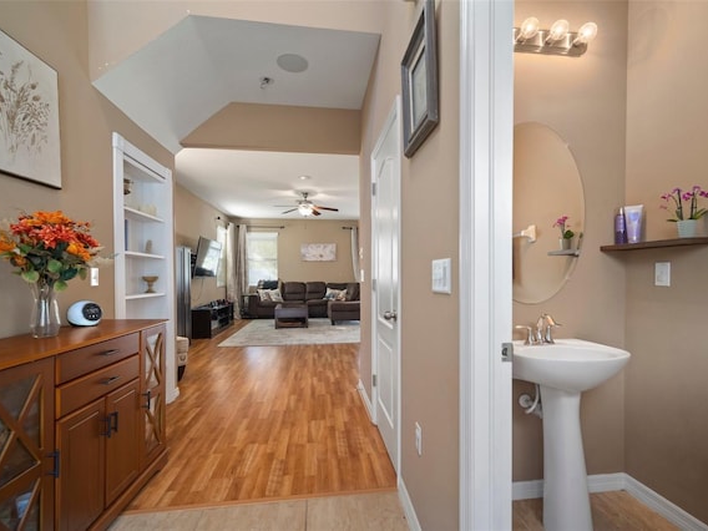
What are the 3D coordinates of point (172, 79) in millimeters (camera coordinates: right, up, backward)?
(-1345, 1392, -2447)

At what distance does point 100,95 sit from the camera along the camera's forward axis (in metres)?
2.14

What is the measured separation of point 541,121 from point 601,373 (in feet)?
4.09

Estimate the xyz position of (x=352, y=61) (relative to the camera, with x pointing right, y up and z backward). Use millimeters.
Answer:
(-5, 1612, -2525)

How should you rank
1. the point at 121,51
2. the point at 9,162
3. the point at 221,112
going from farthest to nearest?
the point at 221,112
the point at 121,51
the point at 9,162

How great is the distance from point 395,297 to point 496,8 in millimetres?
1310

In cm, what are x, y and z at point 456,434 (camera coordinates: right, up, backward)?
(32, -53, -98)

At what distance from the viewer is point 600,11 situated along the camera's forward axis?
5.31 ft

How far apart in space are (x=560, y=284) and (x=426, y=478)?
3.76ft

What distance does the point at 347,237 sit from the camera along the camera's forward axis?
9.06 metres

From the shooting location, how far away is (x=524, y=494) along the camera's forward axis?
1.61m

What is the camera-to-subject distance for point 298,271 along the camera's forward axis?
905 cm

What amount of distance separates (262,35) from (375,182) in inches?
50.2

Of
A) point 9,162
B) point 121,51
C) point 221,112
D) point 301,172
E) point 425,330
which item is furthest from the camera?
point 301,172

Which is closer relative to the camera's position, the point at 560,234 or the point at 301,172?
the point at 560,234

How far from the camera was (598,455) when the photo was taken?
64.3 inches

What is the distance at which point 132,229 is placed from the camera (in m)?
2.94

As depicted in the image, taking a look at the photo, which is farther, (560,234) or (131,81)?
(131,81)

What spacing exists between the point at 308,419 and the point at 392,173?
1.99 metres

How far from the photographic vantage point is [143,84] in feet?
7.67

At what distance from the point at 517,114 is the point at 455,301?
1205 mm

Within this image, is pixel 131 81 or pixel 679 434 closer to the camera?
pixel 679 434

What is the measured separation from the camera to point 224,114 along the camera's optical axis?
3.17 meters
